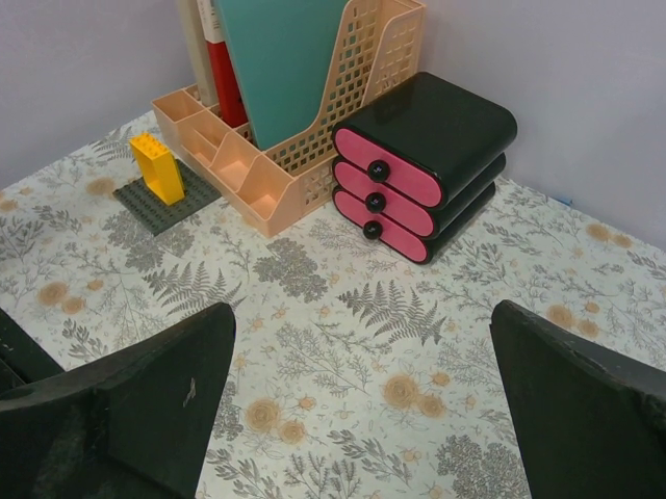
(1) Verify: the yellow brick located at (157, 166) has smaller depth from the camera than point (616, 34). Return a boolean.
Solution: False
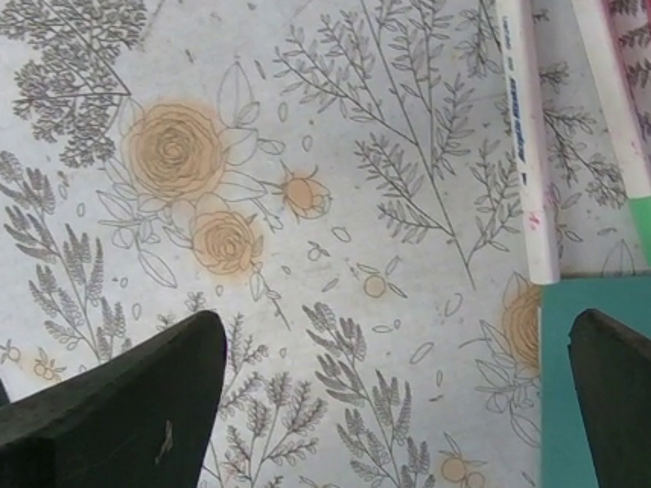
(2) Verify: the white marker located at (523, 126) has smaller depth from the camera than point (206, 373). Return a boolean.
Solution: False
